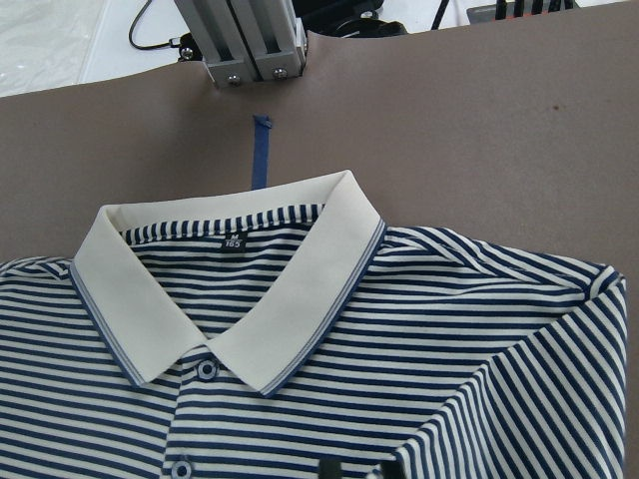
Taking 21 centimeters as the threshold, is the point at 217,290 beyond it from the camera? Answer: Yes
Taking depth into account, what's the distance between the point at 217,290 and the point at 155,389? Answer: 6.2 centimeters
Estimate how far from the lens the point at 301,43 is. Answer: 30.7 centimeters
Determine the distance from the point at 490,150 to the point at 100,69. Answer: 45.1 centimeters
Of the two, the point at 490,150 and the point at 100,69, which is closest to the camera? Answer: The point at 490,150
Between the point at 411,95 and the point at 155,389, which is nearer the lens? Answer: The point at 155,389
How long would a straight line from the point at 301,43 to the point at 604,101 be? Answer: 19.3 centimeters
